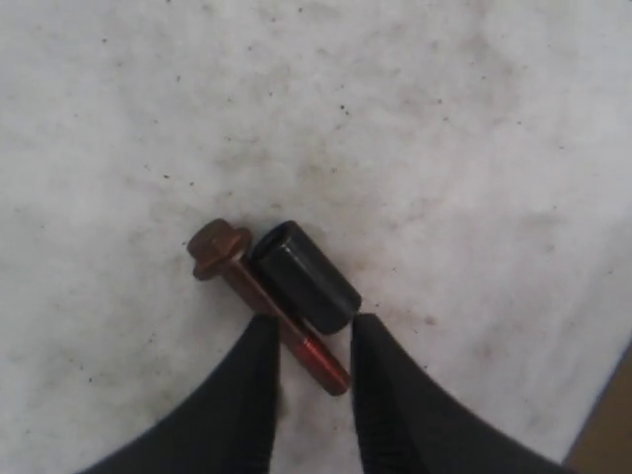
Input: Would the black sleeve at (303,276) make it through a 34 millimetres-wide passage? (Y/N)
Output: Y
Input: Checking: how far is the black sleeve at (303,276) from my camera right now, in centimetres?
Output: It's roughly 14 centimetres from the lens.
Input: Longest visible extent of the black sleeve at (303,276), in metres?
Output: Around 0.04 metres long.
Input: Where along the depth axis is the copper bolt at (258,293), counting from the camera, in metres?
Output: About 0.14 metres from the camera.
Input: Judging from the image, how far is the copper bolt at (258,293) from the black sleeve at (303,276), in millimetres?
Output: Roughly 15 millimetres in a straight line.
